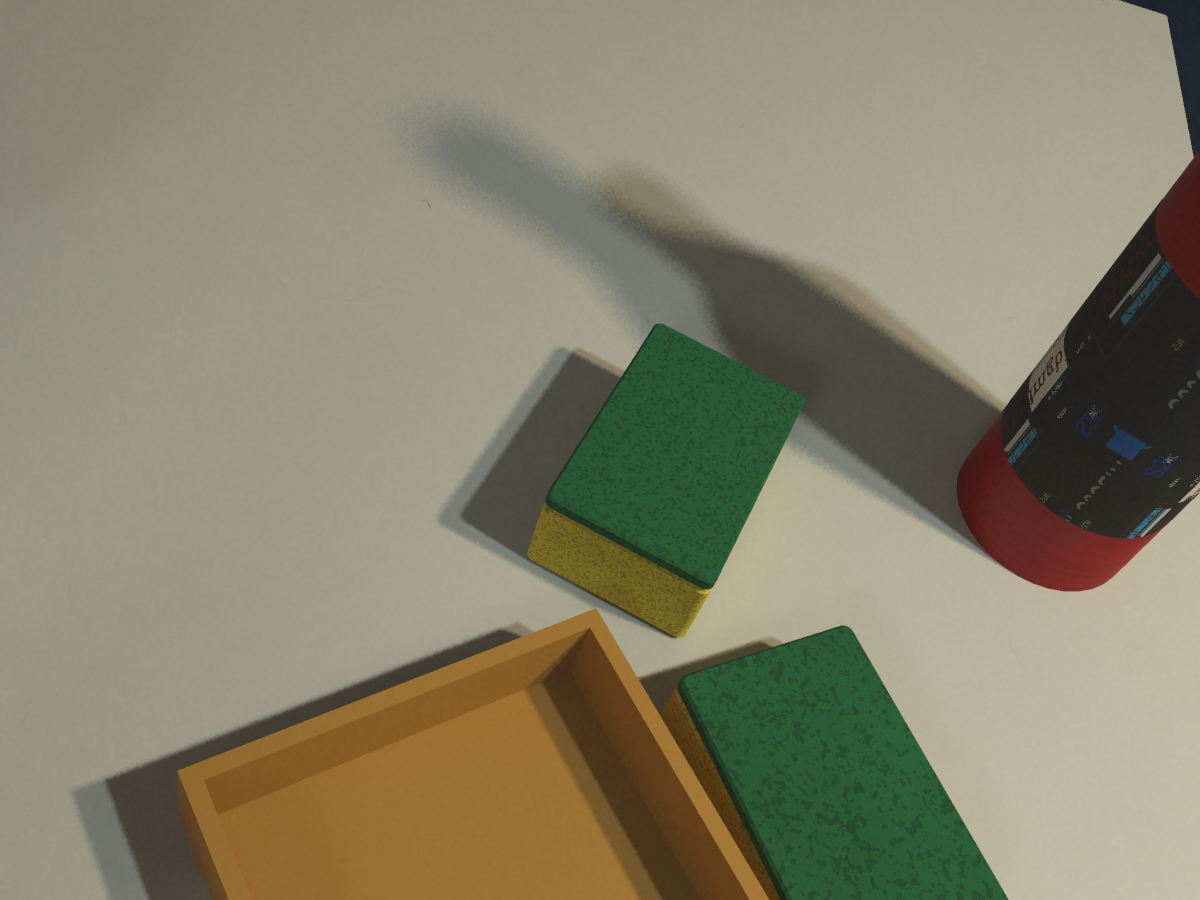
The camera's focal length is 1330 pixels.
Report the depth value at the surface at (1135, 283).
444 millimeters

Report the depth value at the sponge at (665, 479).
469 millimeters

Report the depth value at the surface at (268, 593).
452 millimeters

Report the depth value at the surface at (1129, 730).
501 millimeters

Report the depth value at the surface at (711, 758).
425 millimeters

